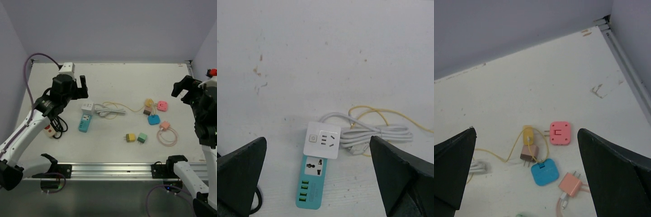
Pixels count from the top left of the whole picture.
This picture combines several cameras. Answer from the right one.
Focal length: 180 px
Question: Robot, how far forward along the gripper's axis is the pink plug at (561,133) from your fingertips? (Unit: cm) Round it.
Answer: Roughly 18 cm

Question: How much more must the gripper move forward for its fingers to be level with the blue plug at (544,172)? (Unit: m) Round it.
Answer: Roughly 0.09 m

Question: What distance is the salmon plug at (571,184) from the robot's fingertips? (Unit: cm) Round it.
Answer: Roughly 32 cm

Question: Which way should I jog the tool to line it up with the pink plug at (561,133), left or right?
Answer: Right

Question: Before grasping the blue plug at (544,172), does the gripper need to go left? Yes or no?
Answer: No

